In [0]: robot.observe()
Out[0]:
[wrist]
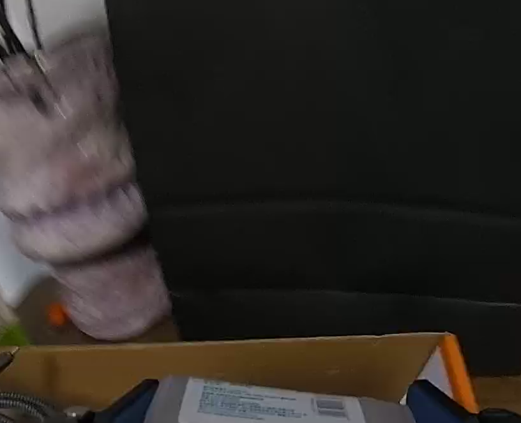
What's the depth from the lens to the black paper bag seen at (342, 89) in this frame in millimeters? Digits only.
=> 232
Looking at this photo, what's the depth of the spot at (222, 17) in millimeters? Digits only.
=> 229
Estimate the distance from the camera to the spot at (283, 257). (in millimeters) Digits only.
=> 291
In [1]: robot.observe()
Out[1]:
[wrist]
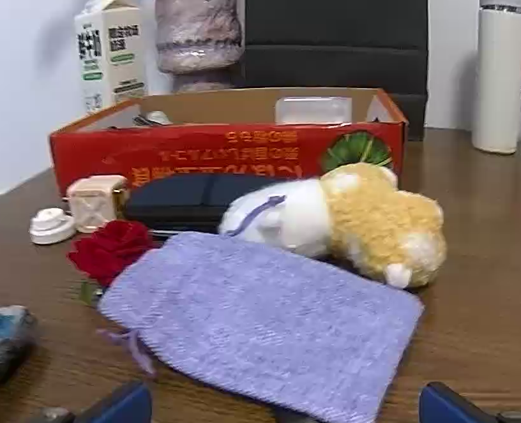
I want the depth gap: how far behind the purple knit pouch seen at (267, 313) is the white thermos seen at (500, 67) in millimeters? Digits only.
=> 301
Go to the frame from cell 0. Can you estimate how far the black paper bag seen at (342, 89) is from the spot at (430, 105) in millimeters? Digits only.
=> 44
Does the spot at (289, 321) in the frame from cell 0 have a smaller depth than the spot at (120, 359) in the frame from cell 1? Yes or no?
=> No
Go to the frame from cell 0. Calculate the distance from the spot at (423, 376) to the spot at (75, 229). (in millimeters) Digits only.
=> 241
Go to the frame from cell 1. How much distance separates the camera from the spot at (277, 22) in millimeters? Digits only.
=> 623
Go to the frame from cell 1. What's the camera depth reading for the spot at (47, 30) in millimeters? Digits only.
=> 844
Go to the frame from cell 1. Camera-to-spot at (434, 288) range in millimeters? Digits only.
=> 272
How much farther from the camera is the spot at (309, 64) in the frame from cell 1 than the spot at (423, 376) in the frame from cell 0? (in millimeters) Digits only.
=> 387
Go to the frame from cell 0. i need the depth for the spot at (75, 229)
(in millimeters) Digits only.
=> 308
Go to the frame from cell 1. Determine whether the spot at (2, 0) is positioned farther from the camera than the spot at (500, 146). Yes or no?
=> Yes
